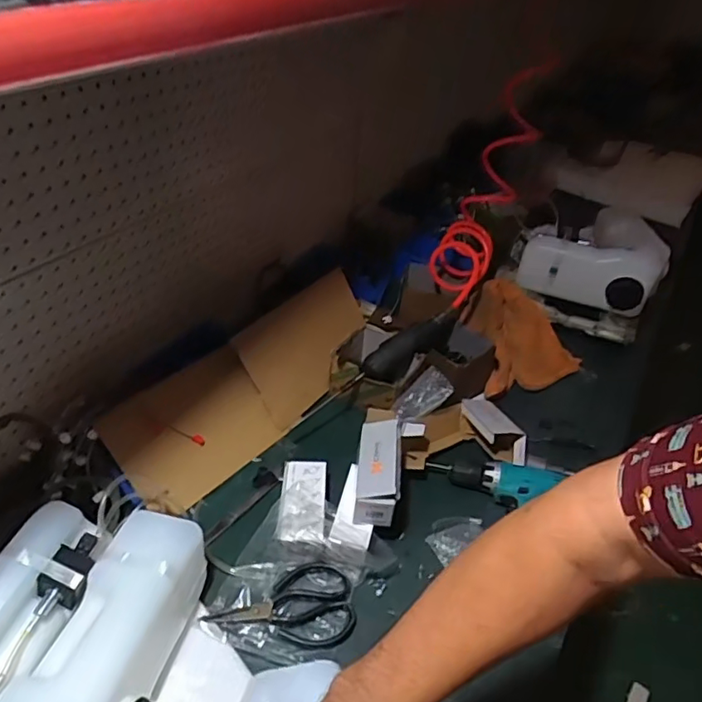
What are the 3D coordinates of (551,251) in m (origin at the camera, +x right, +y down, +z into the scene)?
(0.412, -0.206, 1.133)

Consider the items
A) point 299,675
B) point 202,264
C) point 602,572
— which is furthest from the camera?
point 202,264

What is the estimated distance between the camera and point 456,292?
3.751ft

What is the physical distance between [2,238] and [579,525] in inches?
26.45

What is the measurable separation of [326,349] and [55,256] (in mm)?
448

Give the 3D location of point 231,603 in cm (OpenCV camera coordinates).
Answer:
(-15.2, 32.1, 70.1)

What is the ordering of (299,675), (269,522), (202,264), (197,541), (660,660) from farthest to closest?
(660,660), (202,264), (269,522), (197,541), (299,675)

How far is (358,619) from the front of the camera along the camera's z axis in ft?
2.296

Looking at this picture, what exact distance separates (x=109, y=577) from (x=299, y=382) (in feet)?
1.440

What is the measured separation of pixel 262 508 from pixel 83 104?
1.889ft

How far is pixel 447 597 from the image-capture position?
39.1cm

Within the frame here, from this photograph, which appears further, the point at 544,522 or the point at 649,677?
the point at 649,677

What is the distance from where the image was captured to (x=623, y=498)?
0.331m

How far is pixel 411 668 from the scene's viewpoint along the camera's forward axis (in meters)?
0.387

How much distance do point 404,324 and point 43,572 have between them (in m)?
0.807

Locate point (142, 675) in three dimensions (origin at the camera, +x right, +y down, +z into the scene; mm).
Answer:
(-220, 343, 581)

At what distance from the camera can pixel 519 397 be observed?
103.7 centimetres

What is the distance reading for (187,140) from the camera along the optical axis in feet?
2.703

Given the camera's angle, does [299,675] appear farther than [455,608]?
Yes

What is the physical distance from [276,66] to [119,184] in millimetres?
463

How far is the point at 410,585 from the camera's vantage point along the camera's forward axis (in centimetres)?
72.7

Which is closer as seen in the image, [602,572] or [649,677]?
[602,572]

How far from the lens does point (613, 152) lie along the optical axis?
1.858m
